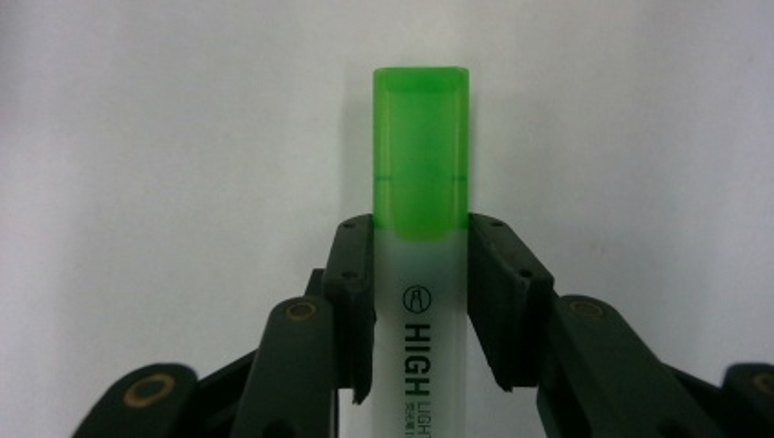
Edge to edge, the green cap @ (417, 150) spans 2.0 centimeters.
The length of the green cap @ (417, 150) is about 3.7 centimeters.
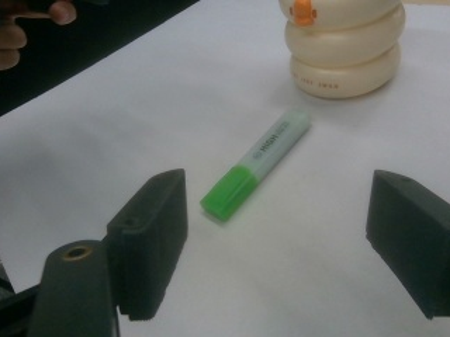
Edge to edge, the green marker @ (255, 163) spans 2.3 centimeters.
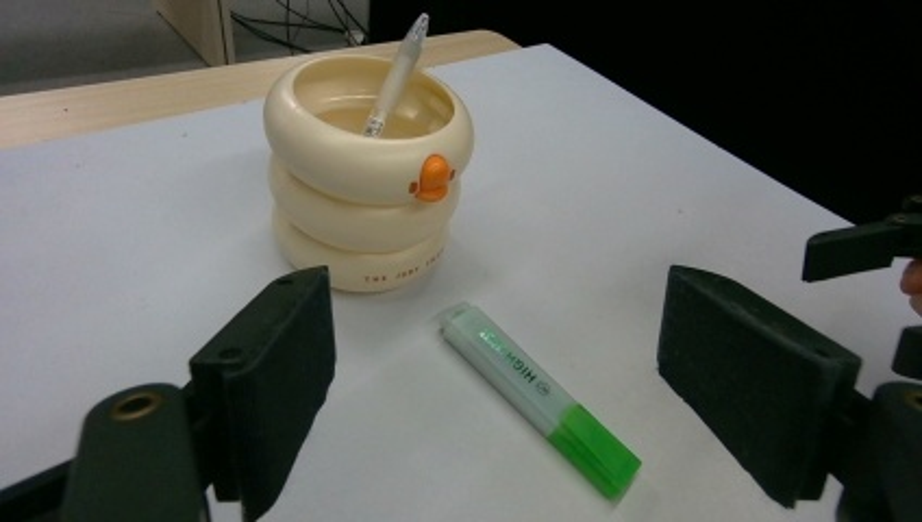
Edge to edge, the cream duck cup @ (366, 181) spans 9.6 centimeters.
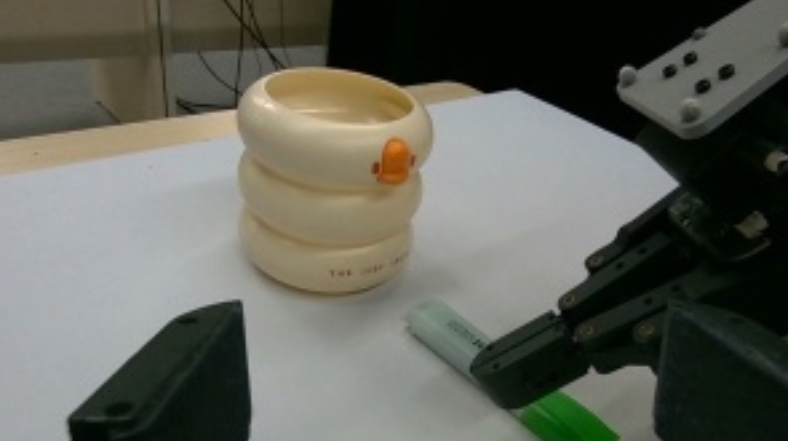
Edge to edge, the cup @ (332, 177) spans 9.3 centimeters.
